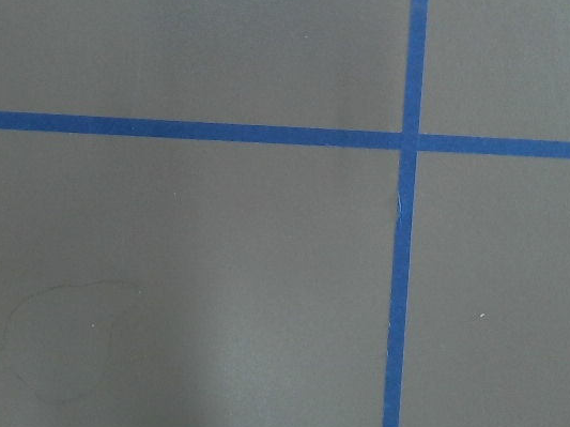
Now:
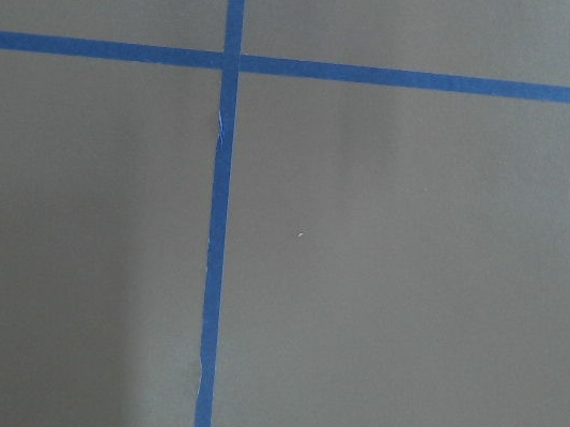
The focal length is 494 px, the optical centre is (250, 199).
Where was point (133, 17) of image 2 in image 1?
[310, 101]
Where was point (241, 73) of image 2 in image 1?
[419, 152]
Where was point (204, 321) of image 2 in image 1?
[385, 405]
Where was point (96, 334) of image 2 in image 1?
[278, 420]
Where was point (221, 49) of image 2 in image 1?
[399, 130]
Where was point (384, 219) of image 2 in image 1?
[568, 297]
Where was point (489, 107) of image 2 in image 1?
out of view
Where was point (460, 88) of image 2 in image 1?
out of view
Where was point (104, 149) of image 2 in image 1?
[283, 235]
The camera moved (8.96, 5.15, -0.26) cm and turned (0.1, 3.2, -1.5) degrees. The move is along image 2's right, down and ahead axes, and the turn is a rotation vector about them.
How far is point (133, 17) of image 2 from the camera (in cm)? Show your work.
Match in image 1: (310, 101)
Lens distortion: small
With the camera's turn undone = (310, 101) rotated by (-0.1, -3.2, 1.5) degrees = (285, 104)
Disparity in x = 285 - 133 = 152 px
Pixels from centre = 285 - 250 = 35 px
Depth = (focal length * move right - pixels from centre * move ahead) / disparity = (494 * 8.96 - 35 * (-0.26)) / 152 = (4426.24 - (-9.1)) / 152 = 4435.34 / 152 = 29.2 cm
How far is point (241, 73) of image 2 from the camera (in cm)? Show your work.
Match in image 1: (419, 152)
Lens distortion: small
With the camera's turn undone = (419, 152) rotated by (-0.1, -3.2, 1.5) degrees = (390, 158)
Disparity in x = 390 - 241 = 149 px
Pixels from centre = 390 - 250 = 140 px
Depth = (focal length * move right - pixels from centre * move ahead) / disparity = (494 * 8.96 - 140 * (-0.26)) / 149 = (4426.24 - (-36.4)) / 149 = 4462.64 / 149 = 30.0 cm
